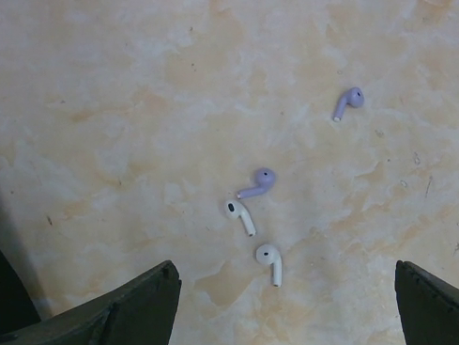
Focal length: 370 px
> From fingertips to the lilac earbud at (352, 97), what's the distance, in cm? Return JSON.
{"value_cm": 20.0}
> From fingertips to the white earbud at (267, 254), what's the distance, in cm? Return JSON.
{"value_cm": 12.9}
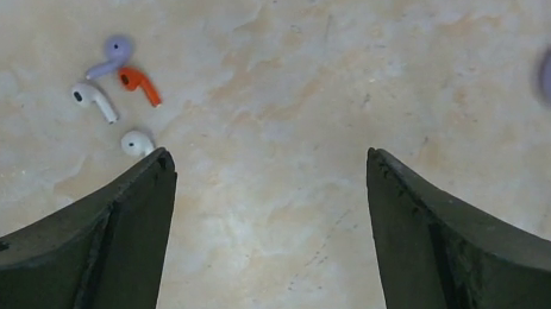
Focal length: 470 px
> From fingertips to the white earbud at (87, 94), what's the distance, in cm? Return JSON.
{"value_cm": 17.4}
